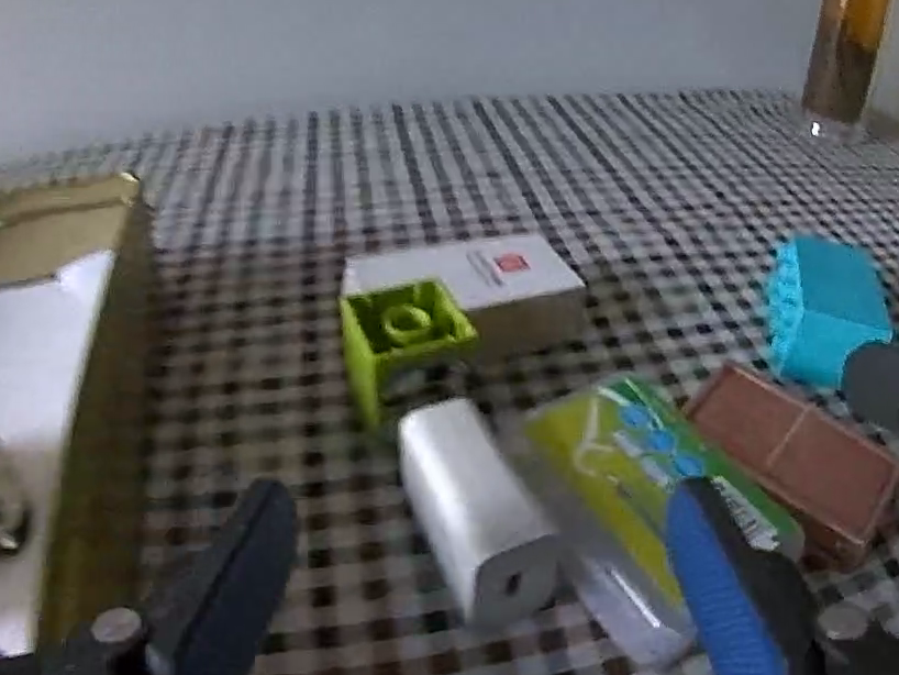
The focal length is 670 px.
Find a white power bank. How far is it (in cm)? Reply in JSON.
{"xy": [475, 512], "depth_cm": 14.3}
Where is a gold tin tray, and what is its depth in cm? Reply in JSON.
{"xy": [90, 446], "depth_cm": 14.0}
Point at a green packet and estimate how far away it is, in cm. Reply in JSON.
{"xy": [634, 468], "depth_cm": 16.7}
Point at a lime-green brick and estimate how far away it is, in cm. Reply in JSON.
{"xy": [403, 336], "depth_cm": 18.7}
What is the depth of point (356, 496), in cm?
18.7
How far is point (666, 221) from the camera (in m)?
0.326
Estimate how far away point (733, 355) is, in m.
0.246
